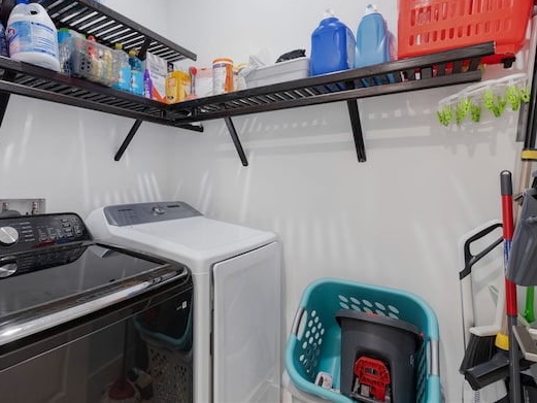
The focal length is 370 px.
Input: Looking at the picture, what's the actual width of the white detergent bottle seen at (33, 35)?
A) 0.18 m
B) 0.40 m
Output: A
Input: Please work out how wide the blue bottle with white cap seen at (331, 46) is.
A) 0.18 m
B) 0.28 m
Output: A
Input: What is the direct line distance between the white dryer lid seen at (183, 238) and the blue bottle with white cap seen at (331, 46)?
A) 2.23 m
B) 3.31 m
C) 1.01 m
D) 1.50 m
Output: C
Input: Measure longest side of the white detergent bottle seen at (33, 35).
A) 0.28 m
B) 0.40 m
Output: A
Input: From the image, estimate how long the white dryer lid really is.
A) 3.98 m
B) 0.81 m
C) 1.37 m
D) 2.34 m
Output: B
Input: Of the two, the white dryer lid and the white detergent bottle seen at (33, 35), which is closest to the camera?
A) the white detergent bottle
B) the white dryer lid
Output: A
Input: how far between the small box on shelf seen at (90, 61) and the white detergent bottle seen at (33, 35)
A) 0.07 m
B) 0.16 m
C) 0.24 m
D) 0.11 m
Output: C
